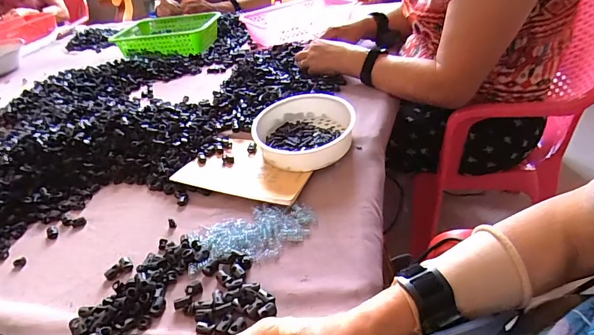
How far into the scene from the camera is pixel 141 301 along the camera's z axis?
40.5 cm

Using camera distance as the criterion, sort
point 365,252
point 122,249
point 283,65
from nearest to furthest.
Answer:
point 365,252 < point 122,249 < point 283,65

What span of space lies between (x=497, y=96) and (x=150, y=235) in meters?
0.664

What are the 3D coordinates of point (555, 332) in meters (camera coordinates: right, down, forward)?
(0.196, 0.125, 0.282)

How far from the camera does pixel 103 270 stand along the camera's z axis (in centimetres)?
47.2

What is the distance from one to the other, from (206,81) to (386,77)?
463mm

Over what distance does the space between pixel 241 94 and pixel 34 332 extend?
0.516 metres

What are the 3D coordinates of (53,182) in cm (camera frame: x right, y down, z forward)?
(-40.6, 2.6, 61.5)

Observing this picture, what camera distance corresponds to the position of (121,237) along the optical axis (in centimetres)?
52.1

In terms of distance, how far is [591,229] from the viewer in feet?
1.012

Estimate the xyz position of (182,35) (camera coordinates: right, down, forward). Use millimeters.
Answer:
(-322, -368, 1044)

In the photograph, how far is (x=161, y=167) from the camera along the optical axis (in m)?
0.616

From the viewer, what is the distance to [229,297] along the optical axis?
405 millimetres

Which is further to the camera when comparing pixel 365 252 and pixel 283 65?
pixel 283 65

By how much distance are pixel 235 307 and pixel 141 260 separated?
172mm

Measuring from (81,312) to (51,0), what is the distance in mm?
2005

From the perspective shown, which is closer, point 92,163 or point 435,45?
point 92,163

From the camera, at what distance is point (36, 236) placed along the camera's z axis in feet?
1.786

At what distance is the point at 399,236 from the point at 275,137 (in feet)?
1.371

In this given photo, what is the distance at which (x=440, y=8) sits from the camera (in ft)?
2.252

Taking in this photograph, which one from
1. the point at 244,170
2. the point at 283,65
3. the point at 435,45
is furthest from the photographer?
the point at 283,65

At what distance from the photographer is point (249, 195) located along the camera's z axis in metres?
0.535

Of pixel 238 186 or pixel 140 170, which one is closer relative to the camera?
pixel 238 186
